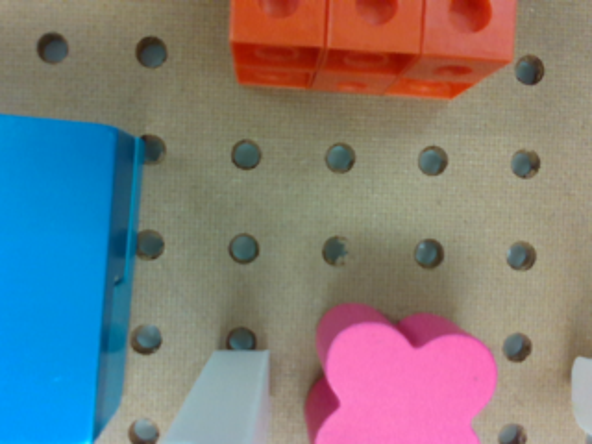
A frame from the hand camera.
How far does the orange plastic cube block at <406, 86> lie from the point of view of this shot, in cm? 14.1 cm
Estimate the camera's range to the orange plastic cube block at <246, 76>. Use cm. 14.0 cm
